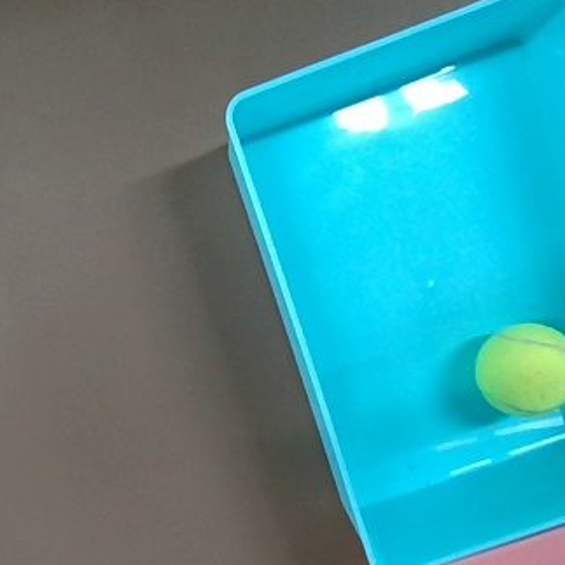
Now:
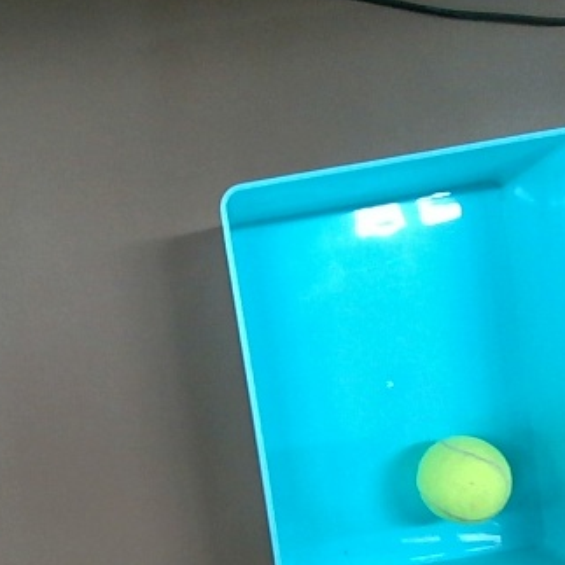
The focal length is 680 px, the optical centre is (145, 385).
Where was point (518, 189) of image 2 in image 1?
[544, 43]
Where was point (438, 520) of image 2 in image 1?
[504, 417]
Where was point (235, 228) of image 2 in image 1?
[245, 142]
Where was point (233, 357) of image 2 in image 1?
[260, 285]
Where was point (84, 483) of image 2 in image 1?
[127, 445]
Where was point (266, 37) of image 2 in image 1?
out of view
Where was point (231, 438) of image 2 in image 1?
[272, 370]
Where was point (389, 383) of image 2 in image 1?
[429, 283]
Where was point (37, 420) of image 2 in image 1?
[65, 388]
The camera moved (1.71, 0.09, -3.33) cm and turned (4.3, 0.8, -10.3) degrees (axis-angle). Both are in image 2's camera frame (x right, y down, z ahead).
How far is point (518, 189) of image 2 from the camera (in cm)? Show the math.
Match in image 1: (544, 43)
Lens distortion: too large to triangulate
Estimated depth ≈ 51.2 cm
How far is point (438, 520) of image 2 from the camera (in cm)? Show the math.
Match in image 1: (504, 417)
Lens distortion: small
Corrected for the turn = (504, 417) rotated by (-4.3, -0.8, 10.3) degrees = (479, 531)
Parallax in x = 479 - 438 = 41 px
Pixels from centre = 479 - 145 = 334 px
Depth = (focal length * move right - pixels from centre * move ahead) / parallax = (680 * 1.71 - 334 * (-3.33)) / 41 = (1162.8 - (-1112.22)) / 41 = 2275.02 / 41 = 55.5 cm
